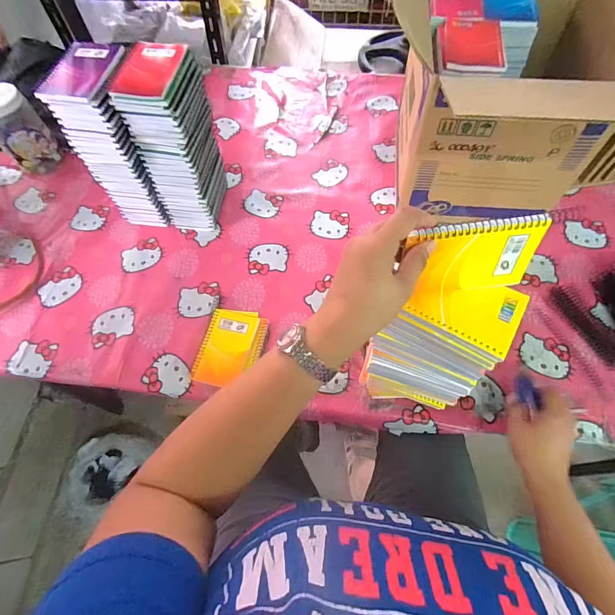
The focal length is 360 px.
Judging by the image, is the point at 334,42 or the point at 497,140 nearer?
the point at 497,140

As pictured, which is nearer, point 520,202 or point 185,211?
point 520,202

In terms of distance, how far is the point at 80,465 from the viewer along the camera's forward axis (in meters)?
1.112

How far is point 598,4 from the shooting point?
1.891 feet

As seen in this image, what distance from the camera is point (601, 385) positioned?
583 millimetres

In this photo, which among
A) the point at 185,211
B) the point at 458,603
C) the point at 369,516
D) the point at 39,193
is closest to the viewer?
the point at 458,603

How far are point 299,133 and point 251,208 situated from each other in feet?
0.823

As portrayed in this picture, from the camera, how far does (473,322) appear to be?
368 mm

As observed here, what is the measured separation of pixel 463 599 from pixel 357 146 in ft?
2.751

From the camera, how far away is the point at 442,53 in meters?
0.537

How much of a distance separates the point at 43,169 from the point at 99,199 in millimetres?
160

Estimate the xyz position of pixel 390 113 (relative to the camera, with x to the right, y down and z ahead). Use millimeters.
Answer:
(206, -480, 900)

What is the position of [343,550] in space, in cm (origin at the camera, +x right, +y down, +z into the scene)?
(2.5, 16.5, 24.7)

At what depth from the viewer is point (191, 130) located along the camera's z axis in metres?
0.596

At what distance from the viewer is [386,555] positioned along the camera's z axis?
250mm

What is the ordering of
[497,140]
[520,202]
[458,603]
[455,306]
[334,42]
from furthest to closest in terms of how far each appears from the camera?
[334,42]
[520,202]
[497,140]
[455,306]
[458,603]

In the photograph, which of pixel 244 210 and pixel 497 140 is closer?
pixel 497 140

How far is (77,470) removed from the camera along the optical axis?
1.103 metres

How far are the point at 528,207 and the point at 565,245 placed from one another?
14.2 cm

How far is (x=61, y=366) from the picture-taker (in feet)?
2.070

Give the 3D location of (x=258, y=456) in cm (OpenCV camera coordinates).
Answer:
(-4.5, 13.6, 33.2)

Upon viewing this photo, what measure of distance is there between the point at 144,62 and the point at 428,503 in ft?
2.598

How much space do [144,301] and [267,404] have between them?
1.505 ft
